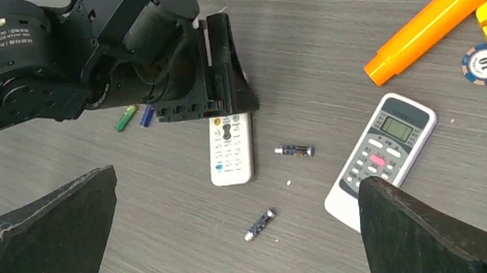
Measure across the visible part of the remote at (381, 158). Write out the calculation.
Real size ≈ 13.3 cm
Edges: (344, 222), (414, 101)
Apparent size = √((414 - 344)² + (222 - 101)²) = 140 px
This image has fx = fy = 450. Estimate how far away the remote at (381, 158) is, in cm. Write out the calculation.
Depth = focal length × real size / apparent size = 450 × 13.3 / 140 = 42.8 cm
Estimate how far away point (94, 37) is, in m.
0.309
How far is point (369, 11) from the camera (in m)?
0.476
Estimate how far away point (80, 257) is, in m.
0.119
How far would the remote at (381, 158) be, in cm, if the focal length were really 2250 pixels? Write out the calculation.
Depth = focal length × real size / apparent size = 2250 × 13.3 / 140 = 213.8 cm
